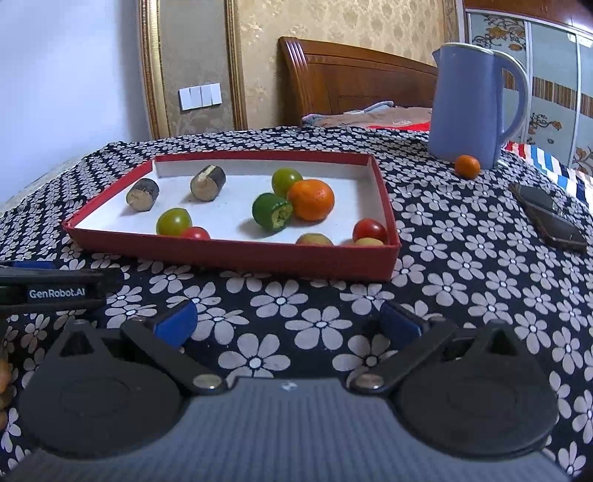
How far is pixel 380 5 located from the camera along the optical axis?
1324 mm

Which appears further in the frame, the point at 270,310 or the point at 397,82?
the point at 397,82

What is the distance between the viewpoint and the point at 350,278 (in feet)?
0.640

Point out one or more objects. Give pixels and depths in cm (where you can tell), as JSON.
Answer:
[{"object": "small orange", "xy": [466, 166], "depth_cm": 35.7}, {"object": "dark phone", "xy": [548, 221]}, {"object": "flowered cloth", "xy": [463, 278], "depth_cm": 18.4}, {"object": "red tray", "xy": [237, 257], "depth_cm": 20.0}, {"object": "blue jug", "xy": [474, 104], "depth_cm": 36.7}]

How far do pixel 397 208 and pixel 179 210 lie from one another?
0.717 ft

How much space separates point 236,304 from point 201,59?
1.096 meters

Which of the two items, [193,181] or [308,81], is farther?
[308,81]

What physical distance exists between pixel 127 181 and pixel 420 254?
0.363 m

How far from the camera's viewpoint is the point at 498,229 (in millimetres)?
240

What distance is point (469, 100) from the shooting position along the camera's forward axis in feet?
1.216

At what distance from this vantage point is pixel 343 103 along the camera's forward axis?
1.328m

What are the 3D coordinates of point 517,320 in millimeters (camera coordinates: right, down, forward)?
(163, 61, 139)

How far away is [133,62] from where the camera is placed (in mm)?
819

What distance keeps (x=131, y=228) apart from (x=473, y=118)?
1.818 ft

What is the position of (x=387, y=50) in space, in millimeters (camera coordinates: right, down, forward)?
(691, -1287, 1536)

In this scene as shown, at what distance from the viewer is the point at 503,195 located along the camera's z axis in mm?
301

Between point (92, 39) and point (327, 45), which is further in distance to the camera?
point (327, 45)

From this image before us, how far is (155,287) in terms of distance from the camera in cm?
19.9
